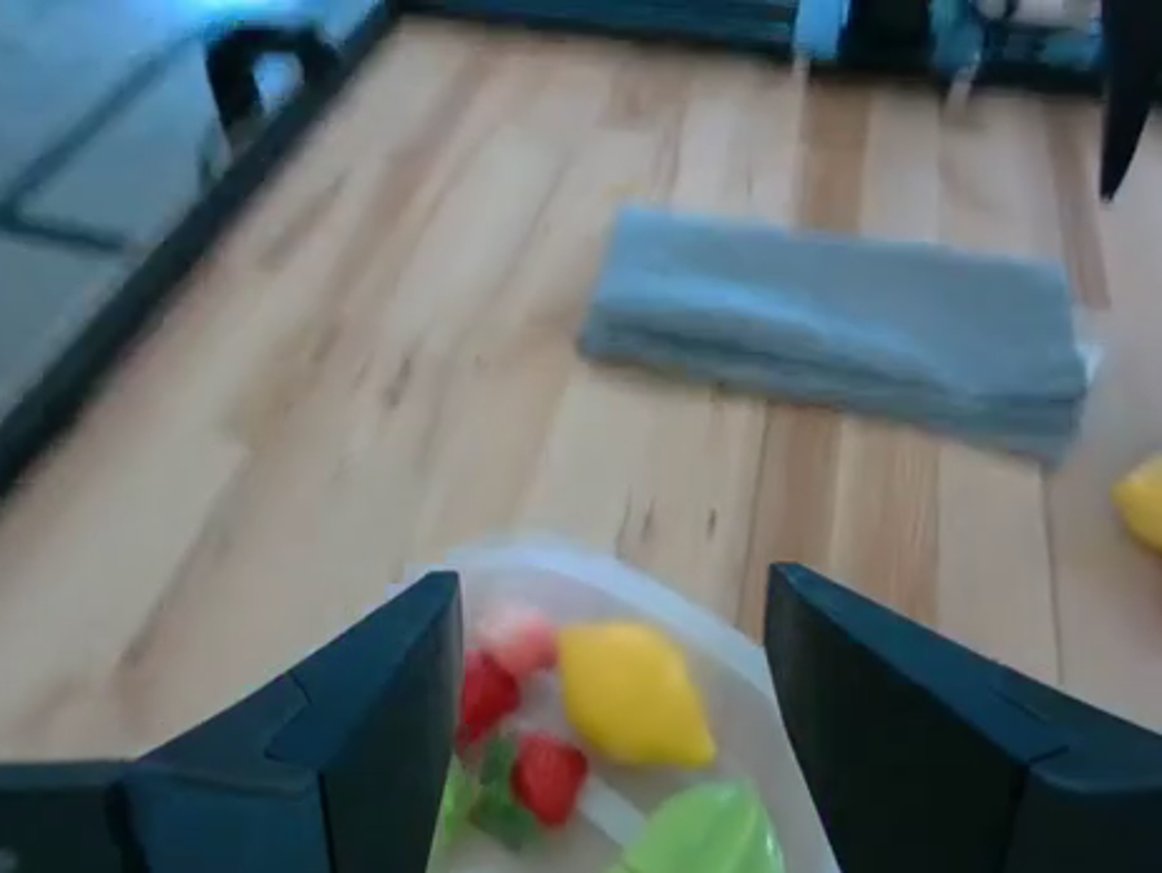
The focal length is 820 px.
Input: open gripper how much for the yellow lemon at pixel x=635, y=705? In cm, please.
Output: about 4.4 cm
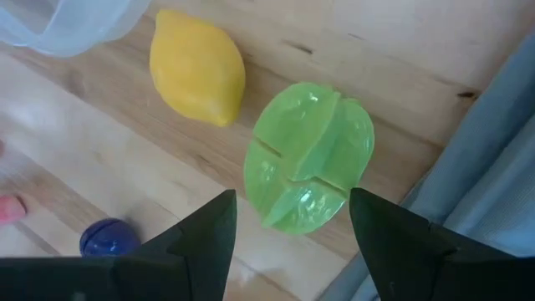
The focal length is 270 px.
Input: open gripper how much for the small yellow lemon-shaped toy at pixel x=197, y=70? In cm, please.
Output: about 4.4 cm
